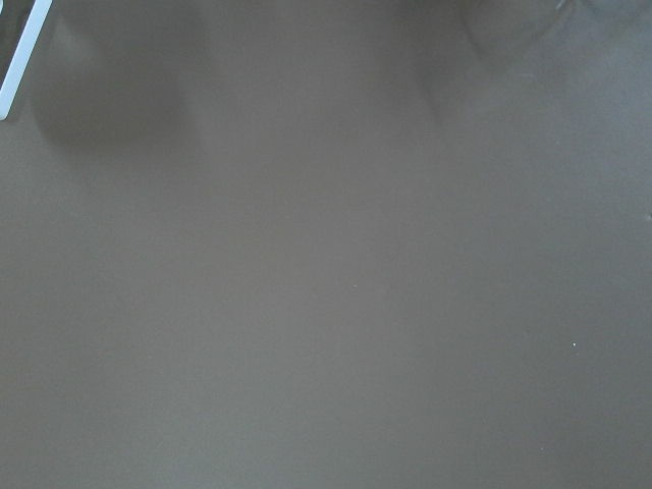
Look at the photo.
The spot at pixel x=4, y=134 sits 36 centimeters from the camera.
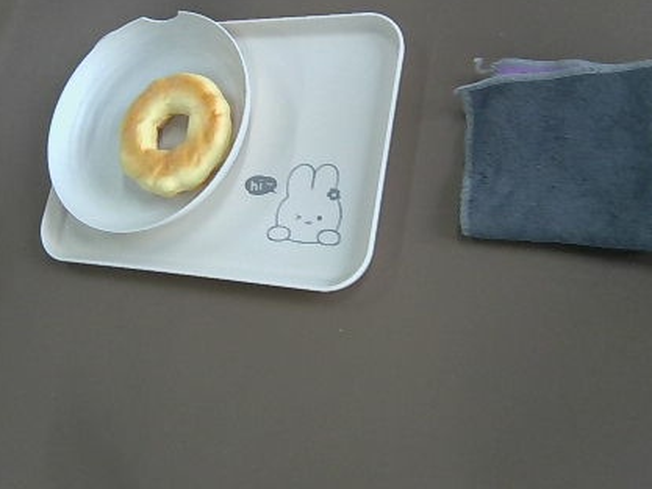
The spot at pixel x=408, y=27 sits 55 centimeters from the camera.
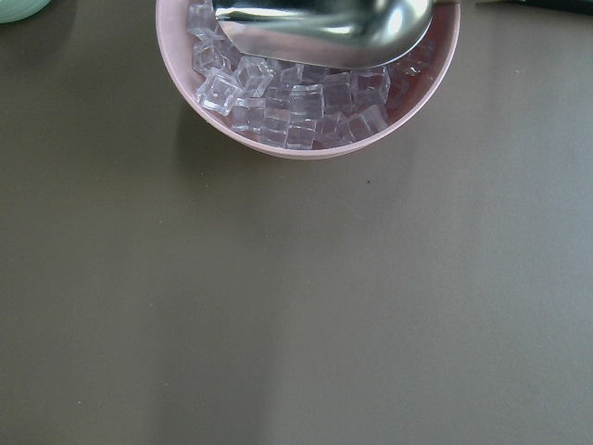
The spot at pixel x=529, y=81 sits 37 centimeters from the camera.
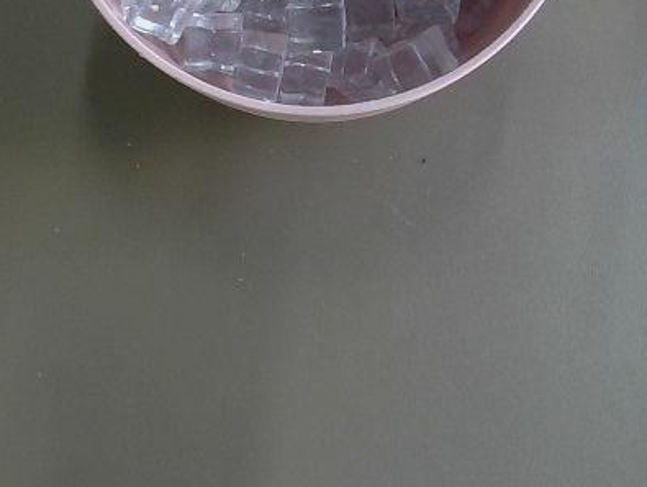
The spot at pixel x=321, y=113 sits 27 centimeters from the camera.
